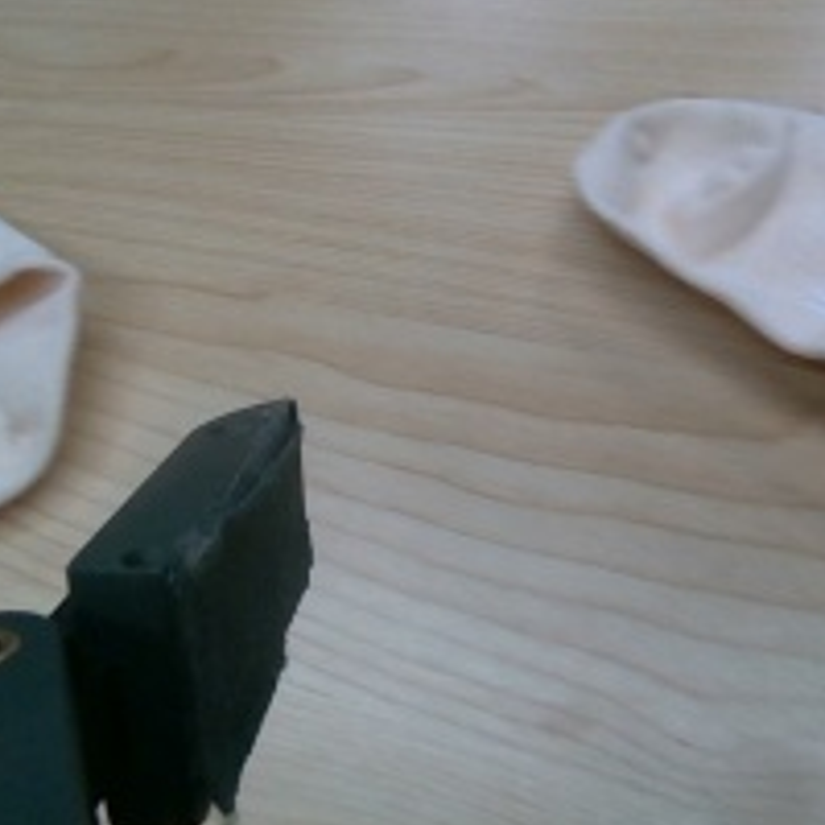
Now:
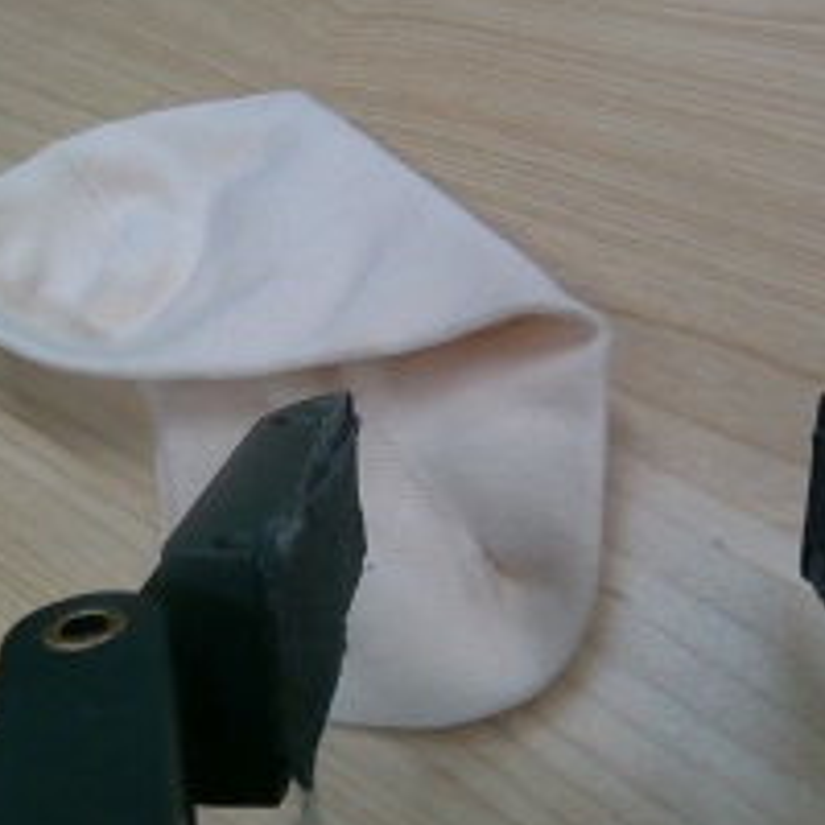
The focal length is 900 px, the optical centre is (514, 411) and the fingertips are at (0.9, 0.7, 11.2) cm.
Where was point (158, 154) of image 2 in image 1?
out of view
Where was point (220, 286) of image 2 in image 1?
out of view
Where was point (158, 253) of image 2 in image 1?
out of view
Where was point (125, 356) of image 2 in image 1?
out of view
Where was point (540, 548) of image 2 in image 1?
[31, 410]
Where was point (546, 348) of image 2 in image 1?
[44, 292]
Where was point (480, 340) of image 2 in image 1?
[4, 293]
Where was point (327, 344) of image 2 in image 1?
out of view
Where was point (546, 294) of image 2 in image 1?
[38, 257]
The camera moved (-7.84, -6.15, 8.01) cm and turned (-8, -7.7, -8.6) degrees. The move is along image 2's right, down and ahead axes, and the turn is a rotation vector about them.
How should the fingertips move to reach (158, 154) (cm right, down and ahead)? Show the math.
In image 1: out of view, so can't triangulate
Depth by eye ~ 18.5 cm
Right of the camera = (x - centre x) * depth / focal length = (158 - 514) * 18.5 / 900 = -7.3 cm
Down from the camera = (y - centre y) * depth / focal length = (154 - 411) * 18.5 / 900 = -5.3 cm
Offset = (right, down, depth) - fingertips = (-7.3, -5.3, 18.5) - (0.9, 0.7, 11.2) = (-8.2, -6.0, 7.3) cm
Is that point where the fingertips would close? no
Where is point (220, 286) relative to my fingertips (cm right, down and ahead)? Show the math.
In image 1: out of view, so can't triangulate
Depth by eye ~ 16.0 cm
Right of the camera = (x - centre x) * depth / focal length = (220 - 514) * 16.0 / 900 = -5.2 cm
Down from the camera = (y - centre y) * depth / focal length = (286 - 411) * 16.0 / 900 = -2.2 cm
Offset = (right, down, depth) - fingertips = (-5.2, -2.2, 16.0) - (0.9, 0.7, 11.2) = (-6.1, -2.9, 4.8) cm
Is that point where the fingertips would close? no
